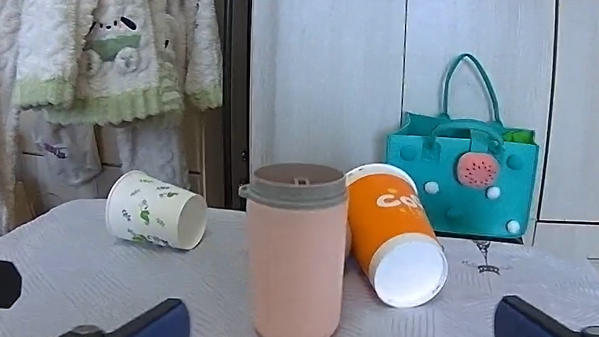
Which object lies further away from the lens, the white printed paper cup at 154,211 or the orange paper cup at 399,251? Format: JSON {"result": "white printed paper cup"}
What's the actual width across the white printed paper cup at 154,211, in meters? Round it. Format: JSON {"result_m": 0.06}
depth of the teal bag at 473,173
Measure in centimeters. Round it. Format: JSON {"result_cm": 90}
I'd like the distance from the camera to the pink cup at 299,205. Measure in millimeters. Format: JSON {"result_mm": 276}
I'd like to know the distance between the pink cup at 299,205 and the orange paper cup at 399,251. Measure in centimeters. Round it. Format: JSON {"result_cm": 11}
